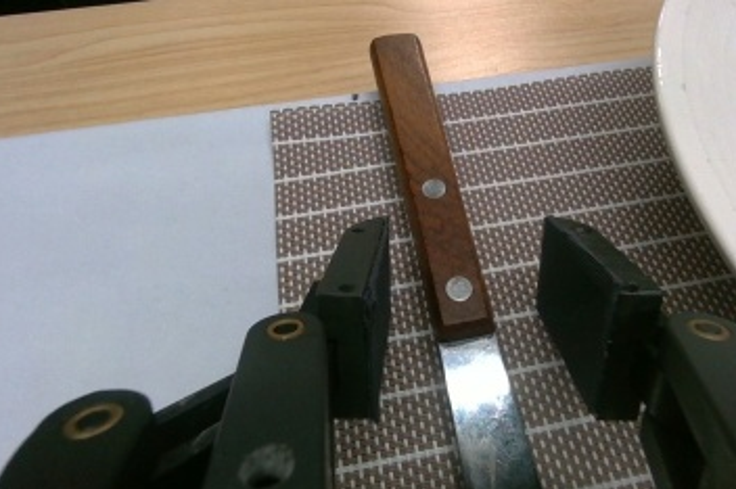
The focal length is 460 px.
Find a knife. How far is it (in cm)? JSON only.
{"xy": [492, 439], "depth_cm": 9.3}
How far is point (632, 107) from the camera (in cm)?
14.1
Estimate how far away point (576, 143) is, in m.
0.14
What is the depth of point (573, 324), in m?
0.08
